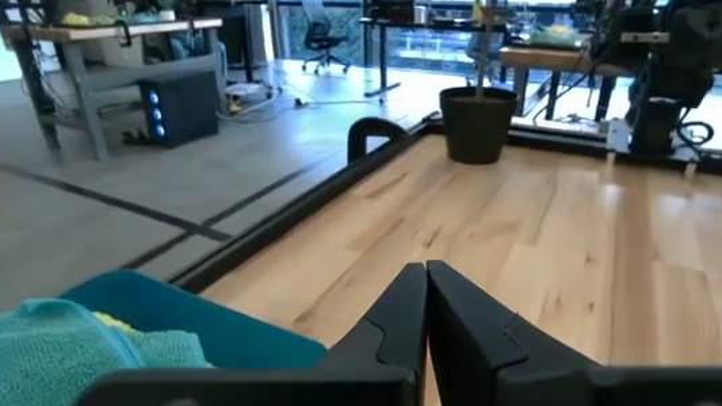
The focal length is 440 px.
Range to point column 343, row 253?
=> Roughly 0.44m
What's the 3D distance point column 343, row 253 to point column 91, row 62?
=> Roughly 3.63m
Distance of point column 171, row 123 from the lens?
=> Roughly 3.25m
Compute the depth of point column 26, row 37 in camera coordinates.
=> Roughly 2.82m
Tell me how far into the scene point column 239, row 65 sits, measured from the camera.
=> Roughly 4.72m
